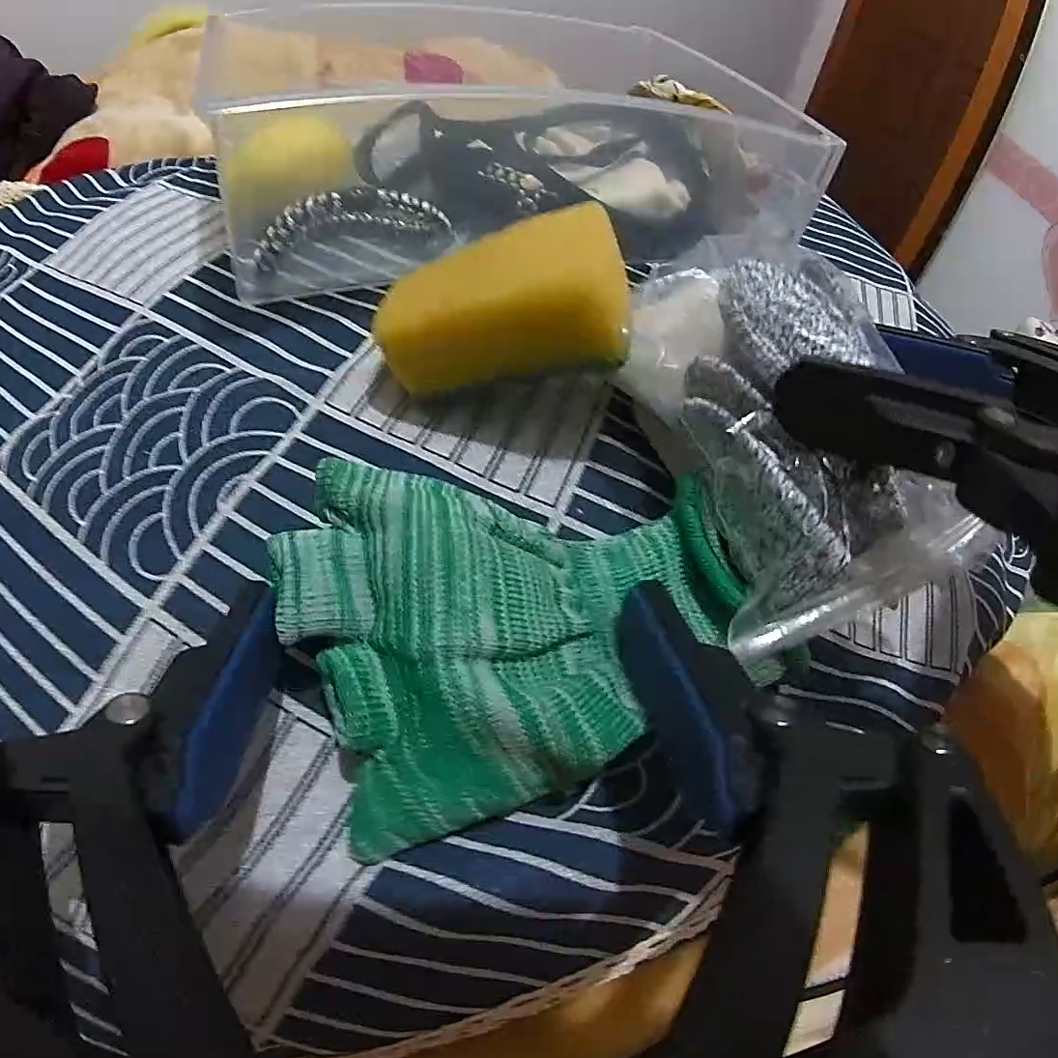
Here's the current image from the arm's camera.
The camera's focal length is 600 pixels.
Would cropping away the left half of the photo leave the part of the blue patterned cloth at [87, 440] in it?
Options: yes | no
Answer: no
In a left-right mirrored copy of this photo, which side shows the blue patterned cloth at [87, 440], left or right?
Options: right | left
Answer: right
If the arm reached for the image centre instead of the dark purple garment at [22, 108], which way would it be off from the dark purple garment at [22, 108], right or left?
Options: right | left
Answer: right
